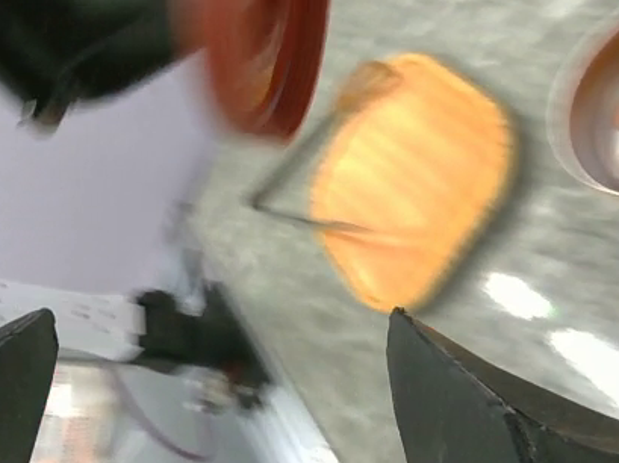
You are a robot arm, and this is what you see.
How far in the gripper's pointing direction does the orange-yellow woven tray at 415,167 lie beyond the fingertips? I need it in inches. About 12.1 in.
Gripper needs to go left or right to reach the orange-yellow woven tray at 415,167? Right.
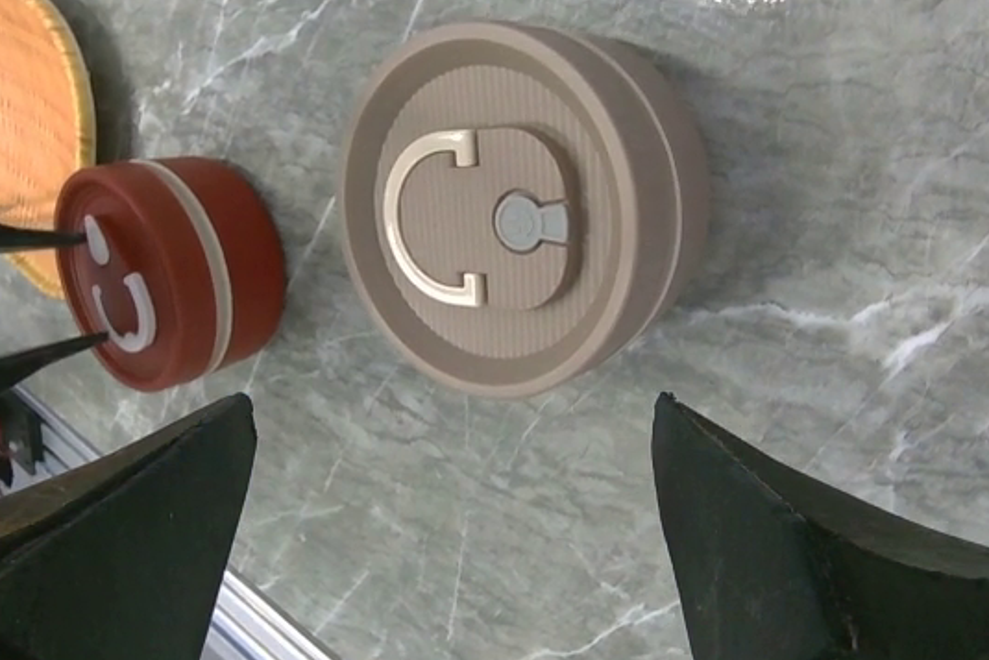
How far in the gripper's pointing direction does the brown container at 183,254 lie beyond the fingertips? I need it in inches. About 6.2 in.
Gripper needs to go left or right to reach the brown container at 183,254? Left.
